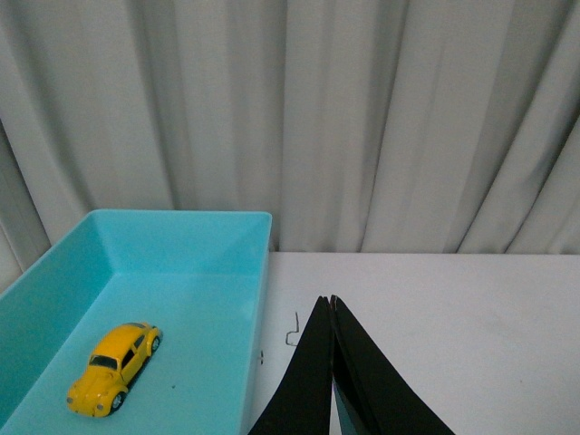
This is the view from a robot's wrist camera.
Q: Hooking the toy and towing it leftward across the picture would take it which way, away from the centre or toward the centre?
A: away from the centre
B: toward the centre
A: A: away from the centre
Q: To centre the toy in the shot, which way should the camera pan, right or left?
A: right
B: left
A: B: left
Q: Would the NumPy slice img[:, img.shape[1] // 2:] include the teal box at (184, 272)?
A: no
B: yes
A: A: no
